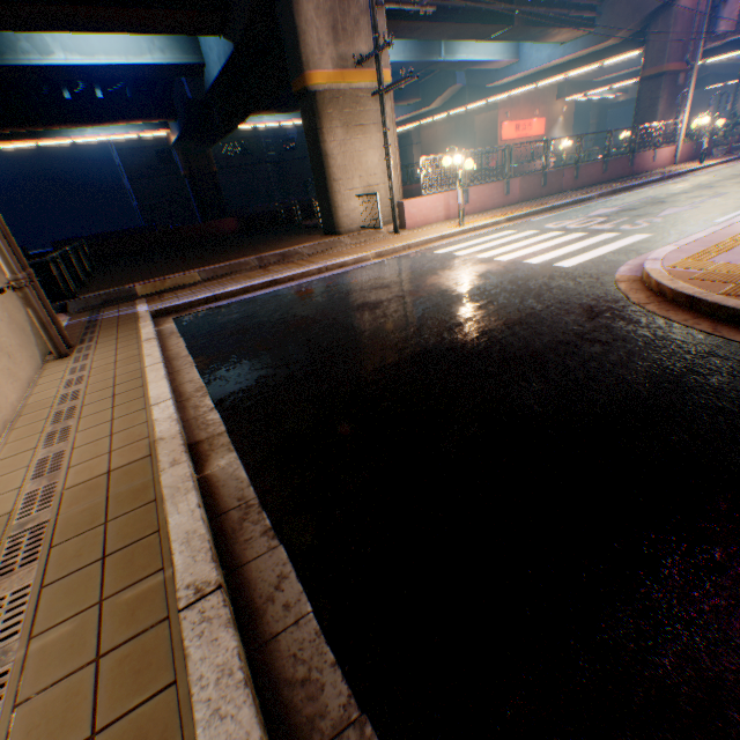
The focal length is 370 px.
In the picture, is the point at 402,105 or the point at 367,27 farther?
the point at 402,105

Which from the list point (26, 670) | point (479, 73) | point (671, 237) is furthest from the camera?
point (479, 73)

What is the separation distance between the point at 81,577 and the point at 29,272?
599cm

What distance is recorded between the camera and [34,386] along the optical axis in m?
5.21

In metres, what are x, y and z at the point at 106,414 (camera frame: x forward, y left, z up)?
(4.13, 2.94, -0.50)

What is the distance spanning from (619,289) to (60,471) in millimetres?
7444

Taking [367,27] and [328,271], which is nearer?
[328,271]

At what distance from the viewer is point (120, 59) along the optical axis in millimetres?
16078

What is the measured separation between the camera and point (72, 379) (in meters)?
5.23

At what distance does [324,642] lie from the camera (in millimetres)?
1930

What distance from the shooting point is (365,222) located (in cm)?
1420

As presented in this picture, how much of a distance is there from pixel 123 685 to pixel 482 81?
38.4 m

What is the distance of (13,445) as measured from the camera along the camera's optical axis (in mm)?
3818

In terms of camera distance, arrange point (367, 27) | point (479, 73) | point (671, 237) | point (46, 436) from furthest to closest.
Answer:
point (479, 73) → point (367, 27) → point (671, 237) → point (46, 436)

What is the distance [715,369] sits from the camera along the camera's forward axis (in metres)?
3.58

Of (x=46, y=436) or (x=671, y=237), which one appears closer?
(x=46, y=436)

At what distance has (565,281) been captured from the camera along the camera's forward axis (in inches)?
259

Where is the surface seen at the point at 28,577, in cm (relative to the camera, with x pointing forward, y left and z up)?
(232, 214, -130)

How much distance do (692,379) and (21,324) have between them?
8.82 meters

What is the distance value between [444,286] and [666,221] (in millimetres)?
7068

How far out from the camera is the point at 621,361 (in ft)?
13.0

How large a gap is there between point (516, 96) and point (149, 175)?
41101mm

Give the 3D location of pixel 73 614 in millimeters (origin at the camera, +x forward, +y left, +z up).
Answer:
(2055, 1647, -1358)
